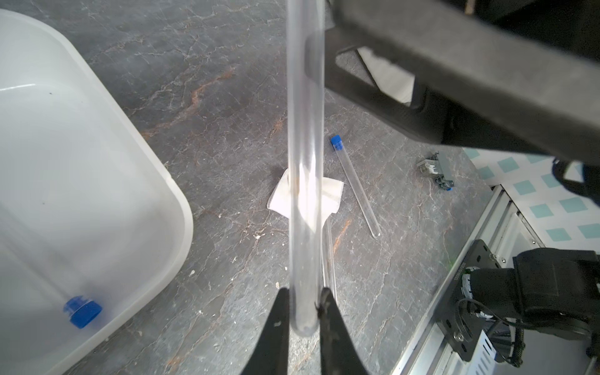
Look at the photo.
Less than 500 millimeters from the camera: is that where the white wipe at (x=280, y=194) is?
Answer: yes
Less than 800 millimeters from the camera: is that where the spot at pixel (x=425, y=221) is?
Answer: yes
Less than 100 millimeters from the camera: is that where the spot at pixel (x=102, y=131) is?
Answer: no
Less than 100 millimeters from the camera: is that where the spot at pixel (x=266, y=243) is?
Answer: no
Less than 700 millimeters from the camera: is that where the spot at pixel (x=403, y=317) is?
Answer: yes
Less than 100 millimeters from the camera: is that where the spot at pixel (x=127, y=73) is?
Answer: no
